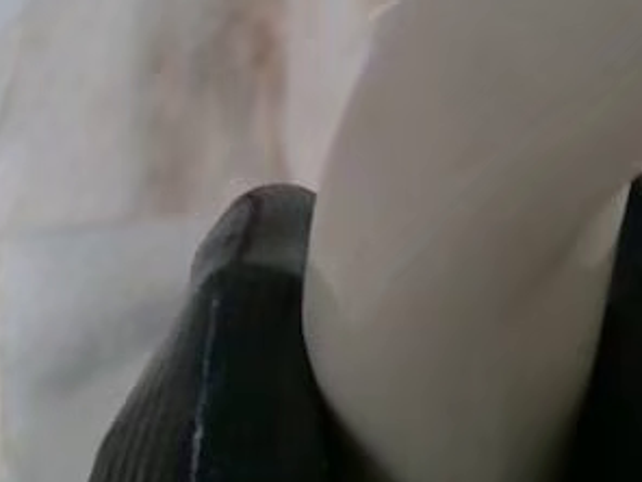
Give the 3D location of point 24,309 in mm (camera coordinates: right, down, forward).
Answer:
(-233, 53, 689)

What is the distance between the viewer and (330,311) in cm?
6.0

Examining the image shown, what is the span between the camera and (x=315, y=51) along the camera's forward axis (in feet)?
2.317

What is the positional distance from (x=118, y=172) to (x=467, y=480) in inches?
26.08

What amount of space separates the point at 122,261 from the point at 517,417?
651mm

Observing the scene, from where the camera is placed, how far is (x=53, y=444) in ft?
2.218

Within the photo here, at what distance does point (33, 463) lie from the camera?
0.675 m

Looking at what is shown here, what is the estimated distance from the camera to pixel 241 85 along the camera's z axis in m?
0.704

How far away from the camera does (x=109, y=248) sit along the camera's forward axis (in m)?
0.692

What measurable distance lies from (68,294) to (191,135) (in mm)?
158

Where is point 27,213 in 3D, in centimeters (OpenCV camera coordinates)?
(-23.6, -2.2, 69.7)

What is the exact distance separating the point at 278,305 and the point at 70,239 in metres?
0.661

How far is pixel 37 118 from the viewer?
706 mm

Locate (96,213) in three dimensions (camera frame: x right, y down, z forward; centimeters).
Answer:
(-17.9, -2.2, 69.5)

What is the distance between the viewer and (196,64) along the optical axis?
70.7 centimetres

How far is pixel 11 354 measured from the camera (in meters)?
0.685
